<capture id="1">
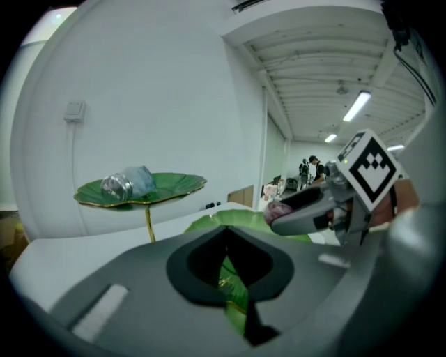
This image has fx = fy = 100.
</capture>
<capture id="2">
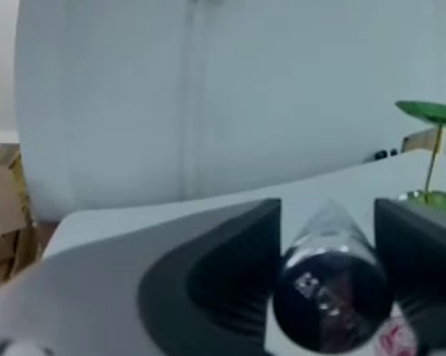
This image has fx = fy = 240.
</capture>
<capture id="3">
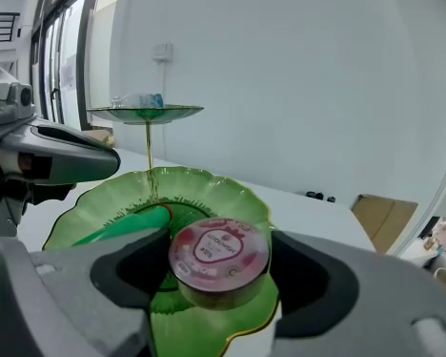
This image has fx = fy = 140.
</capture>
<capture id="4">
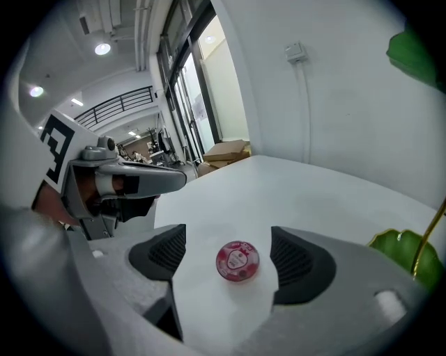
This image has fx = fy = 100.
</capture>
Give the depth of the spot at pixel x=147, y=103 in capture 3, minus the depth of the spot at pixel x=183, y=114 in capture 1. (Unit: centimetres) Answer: -38.9 cm
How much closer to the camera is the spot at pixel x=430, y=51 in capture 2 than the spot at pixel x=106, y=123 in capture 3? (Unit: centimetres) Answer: 26.6 cm
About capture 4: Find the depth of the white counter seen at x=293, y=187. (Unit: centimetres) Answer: 28.8 cm
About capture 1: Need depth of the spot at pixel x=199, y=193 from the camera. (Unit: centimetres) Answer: 75.4 cm
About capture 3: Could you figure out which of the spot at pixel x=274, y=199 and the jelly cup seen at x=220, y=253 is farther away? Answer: the spot at pixel x=274, y=199
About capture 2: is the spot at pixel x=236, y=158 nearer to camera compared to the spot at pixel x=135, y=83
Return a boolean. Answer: false
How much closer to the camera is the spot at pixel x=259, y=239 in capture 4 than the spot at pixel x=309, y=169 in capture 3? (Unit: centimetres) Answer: 41.9 cm
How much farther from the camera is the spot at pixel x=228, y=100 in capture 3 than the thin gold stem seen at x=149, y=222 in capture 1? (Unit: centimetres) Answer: 40.9 cm
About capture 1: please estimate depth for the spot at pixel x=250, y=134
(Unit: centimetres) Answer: 126.7 cm
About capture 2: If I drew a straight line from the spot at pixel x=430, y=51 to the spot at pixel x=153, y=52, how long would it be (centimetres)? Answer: 136.7 cm
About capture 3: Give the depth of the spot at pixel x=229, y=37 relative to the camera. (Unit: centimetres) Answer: 41.1 cm
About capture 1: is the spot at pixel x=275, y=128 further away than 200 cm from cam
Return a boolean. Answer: true
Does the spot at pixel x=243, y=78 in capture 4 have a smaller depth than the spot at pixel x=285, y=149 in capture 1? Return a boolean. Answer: true
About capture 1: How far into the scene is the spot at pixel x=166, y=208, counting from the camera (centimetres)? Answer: 56.2 cm
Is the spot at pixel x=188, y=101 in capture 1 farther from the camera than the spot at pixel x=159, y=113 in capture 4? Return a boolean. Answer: false
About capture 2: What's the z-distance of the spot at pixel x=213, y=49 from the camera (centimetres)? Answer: 53.6 cm
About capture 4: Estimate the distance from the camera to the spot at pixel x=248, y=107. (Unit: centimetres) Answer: 57.2 cm
